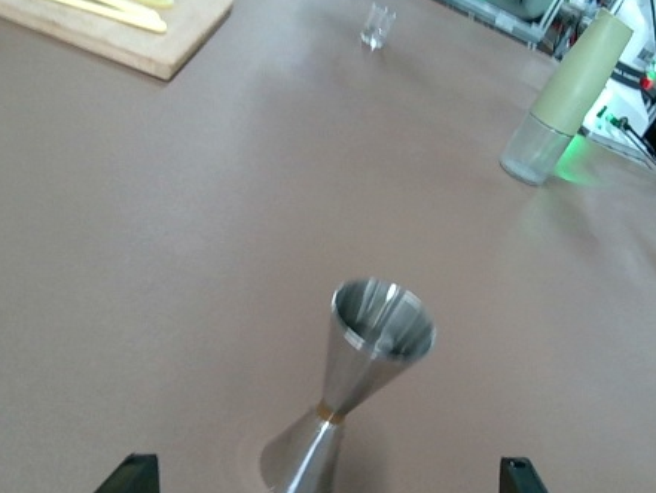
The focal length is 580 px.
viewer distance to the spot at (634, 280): 66.2 centimetres
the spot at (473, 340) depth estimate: 45.3 centimetres
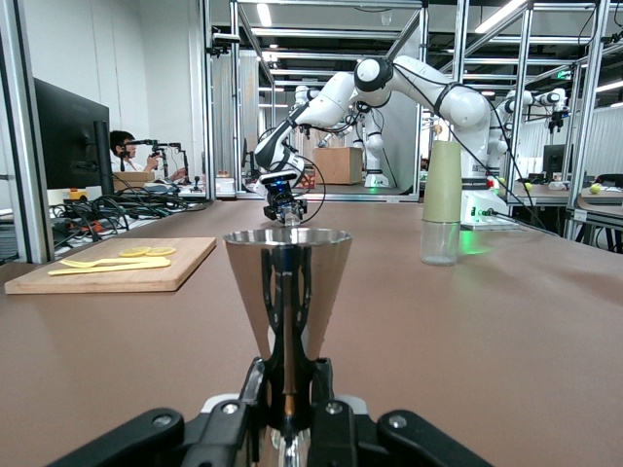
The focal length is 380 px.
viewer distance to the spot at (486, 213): 111.4 centimetres
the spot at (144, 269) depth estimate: 60.4 centimetres
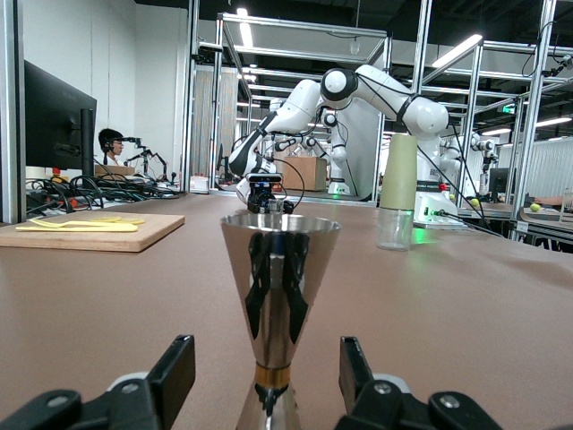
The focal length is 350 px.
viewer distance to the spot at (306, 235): 11.4 centimetres
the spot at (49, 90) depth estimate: 117.9 centimetres
